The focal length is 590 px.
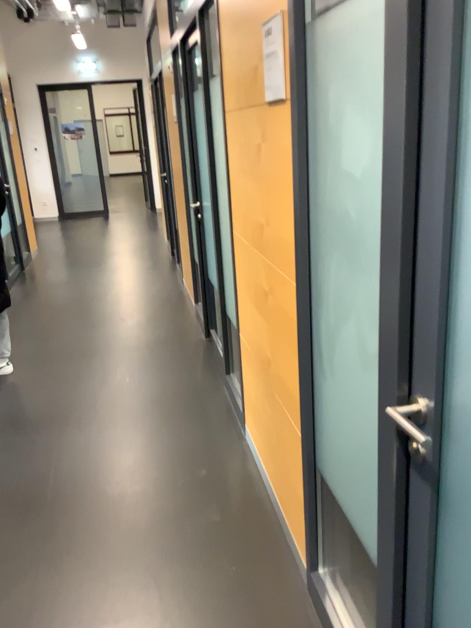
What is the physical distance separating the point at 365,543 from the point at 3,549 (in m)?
1.54

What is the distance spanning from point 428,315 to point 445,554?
450 mm

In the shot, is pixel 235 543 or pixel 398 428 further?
pixel 235 543

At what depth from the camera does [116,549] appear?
222 centimetres

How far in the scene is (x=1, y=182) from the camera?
382cm

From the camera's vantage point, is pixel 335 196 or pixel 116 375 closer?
pixel 335 196

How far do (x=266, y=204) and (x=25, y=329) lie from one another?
3369 mm

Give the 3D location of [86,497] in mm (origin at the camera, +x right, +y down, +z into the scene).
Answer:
(-649, 799, 2552)

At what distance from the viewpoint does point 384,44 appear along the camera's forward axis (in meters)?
0.95

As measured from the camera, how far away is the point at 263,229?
2.05 metres

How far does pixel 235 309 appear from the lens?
8.81ft

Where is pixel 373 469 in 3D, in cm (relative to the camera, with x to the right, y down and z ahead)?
(31, 34, 129)

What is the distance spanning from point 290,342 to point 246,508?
2.99ft

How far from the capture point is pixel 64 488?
2625mm

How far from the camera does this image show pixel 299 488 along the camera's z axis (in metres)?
2.01

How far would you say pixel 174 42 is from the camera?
425 centimetres

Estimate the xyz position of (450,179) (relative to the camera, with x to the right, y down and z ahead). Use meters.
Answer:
(0.33, -0.21, 0.90)

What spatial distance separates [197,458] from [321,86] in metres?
1.95

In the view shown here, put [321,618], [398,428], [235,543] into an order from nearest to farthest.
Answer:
1. [398,428]
2. [321,618]
3. [235,543]

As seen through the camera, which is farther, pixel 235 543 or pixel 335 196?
pixel 235 543

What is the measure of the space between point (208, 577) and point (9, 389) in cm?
221

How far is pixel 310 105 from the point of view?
1404 mm

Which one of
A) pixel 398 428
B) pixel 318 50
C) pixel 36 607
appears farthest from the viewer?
pixel 36 607
